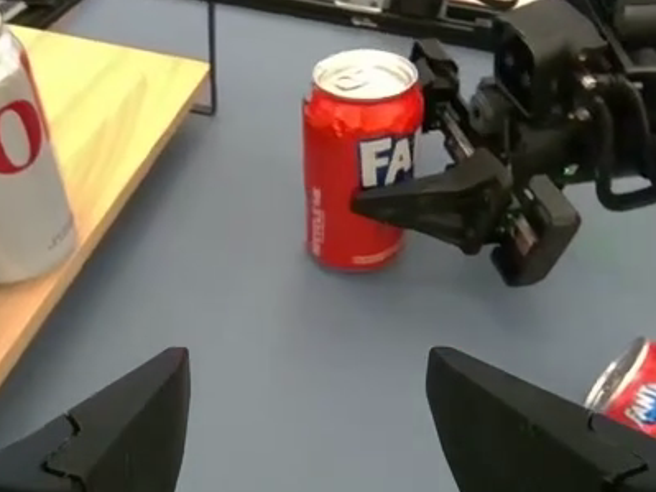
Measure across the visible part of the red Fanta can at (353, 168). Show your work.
Real span ~ 12.3 cm
Edges: (338, 266), (372, 50)
Apparent span = sqrt((372 - 338)**2 + (266 - 50)**2) = 219 px
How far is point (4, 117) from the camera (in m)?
0.212
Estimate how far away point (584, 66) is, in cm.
25.3
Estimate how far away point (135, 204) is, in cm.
38.0
